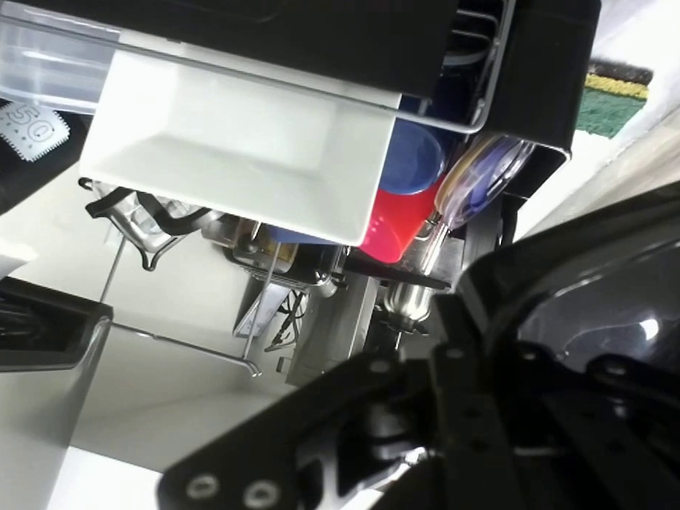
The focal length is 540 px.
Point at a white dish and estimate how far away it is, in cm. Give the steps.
Location: (242, 139)
Opposite edges: (97, 107), (379, 180)
Apparent size = sqrt((379 - 97)^2 + (180 - 107)^2) = 291 px
Physical size ≈ 18.1 cm
Depth = focal length * physical size / apparent size = 540 * 18.1 / 291 = 33.6 cm
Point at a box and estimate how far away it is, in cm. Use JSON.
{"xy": [673, 291], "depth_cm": 17.6}
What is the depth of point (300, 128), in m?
0.336
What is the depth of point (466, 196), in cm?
37.1
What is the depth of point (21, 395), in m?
0.314
